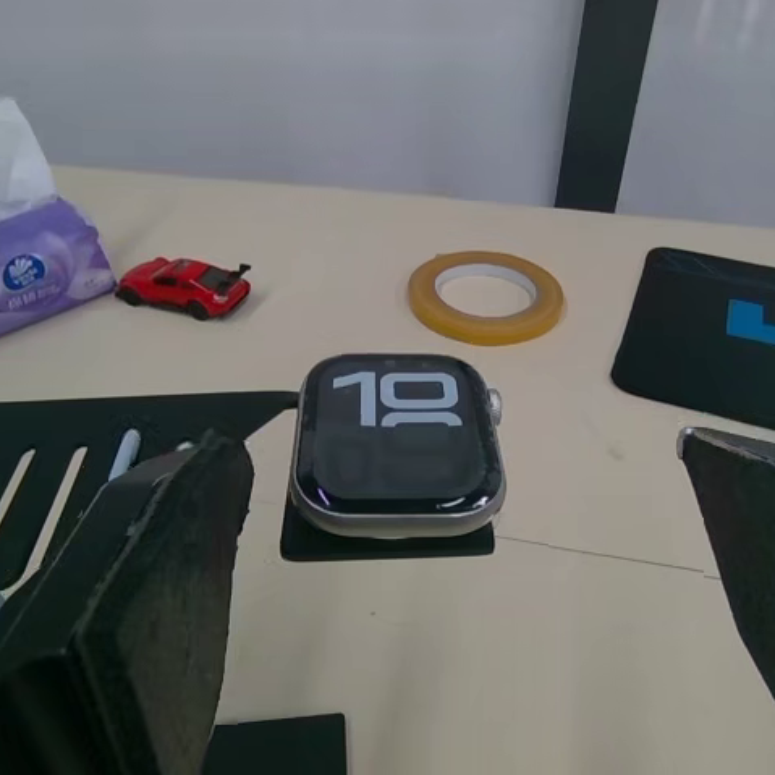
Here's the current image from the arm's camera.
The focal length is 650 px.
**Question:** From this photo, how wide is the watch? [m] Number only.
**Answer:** 0.03

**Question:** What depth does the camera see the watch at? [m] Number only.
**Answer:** 0.10

